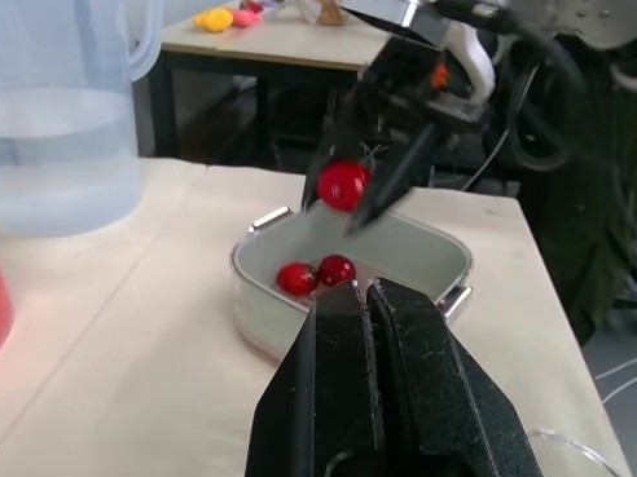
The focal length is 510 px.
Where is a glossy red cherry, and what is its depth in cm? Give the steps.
Position in the image: (343, 181)
Edges: (331, 207), (352, 161)
Size in pixels = √((352 − 331)² + (207 − 161)²) = 51 px
Actual size ≈ 2.8 cm
Distance from the camera = focal length × actual size / size in pixels = 510 × 2.8 / 51 = 28.0 cm
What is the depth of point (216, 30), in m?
1.291
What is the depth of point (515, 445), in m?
0.060
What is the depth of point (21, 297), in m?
0.425
